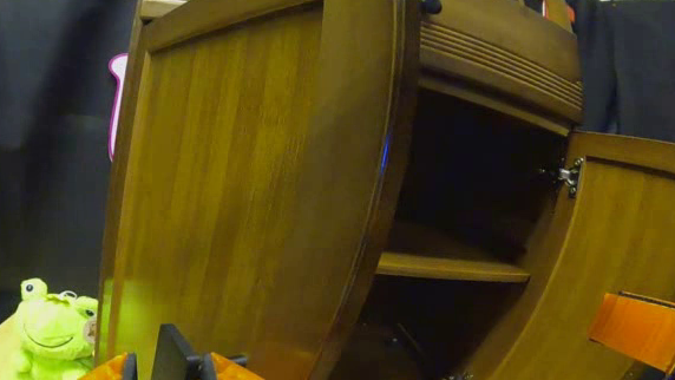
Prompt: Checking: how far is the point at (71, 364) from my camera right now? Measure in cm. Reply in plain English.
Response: Its depth is about 38.3 cm.

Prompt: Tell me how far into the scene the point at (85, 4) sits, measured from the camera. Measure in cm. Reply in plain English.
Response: It's 48.5 cm away.

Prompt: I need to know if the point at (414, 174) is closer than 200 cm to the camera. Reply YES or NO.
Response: YES

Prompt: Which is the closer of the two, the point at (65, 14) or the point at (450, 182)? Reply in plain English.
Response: The point at (65, 14) is the nearer one.

